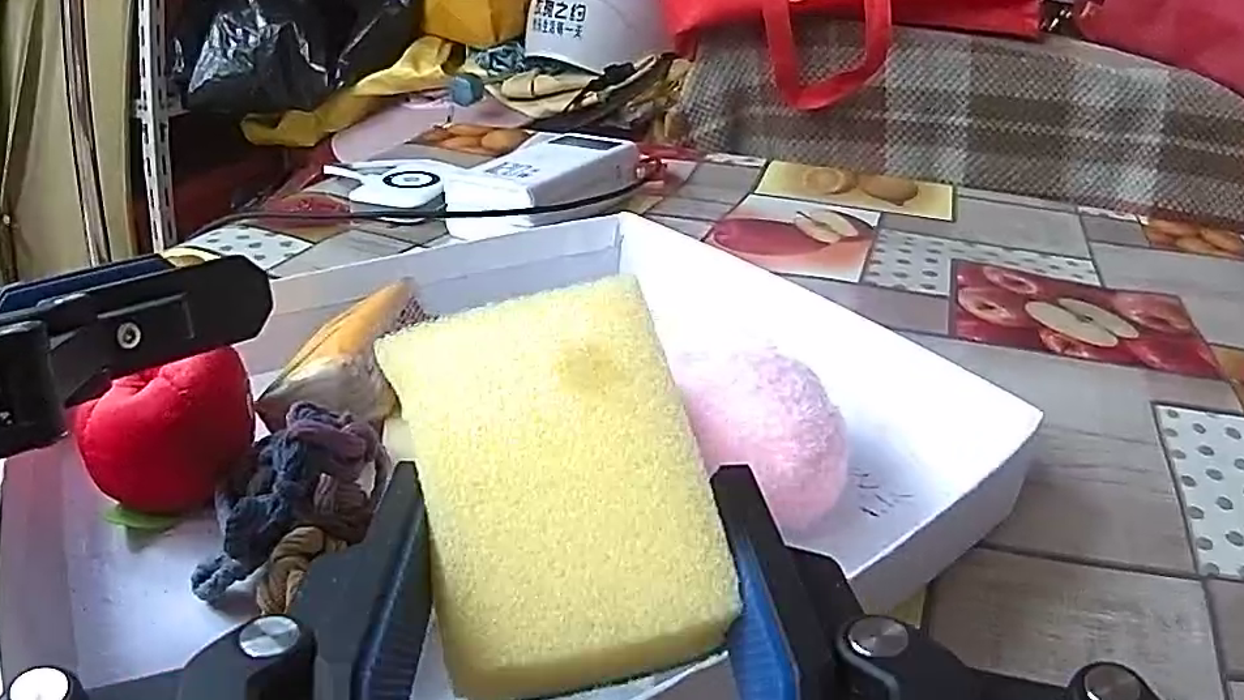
Input: Would the left-right distance between the yellow sponge at <569, 490> and the pink puff at <772, 438> start shrinking if the yellow sponge at <569, 490> rolled toward the right of the picture? Answer in JSON.
Output: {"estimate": "yes"}
Input: In a camera frame with z pointing forward, is the z-offset from the yellow sponge at <569, 490> to the pink puff at <772, 438> positive or negative? Answer in JSON.
Output: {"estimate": "positive"}
Input: If someone looks at this photo as it is, which side, right or left, should they search for the white tray at <948, 438>? Answer in JSON.
Output: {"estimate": "right"}
Input: Which of the yellow sponge at <569, 490> or the pink puff at <772, 438> would a right-to-left scan of the image pass over second? Answer in JSON.
Output: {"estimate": "the yellow sponge"}
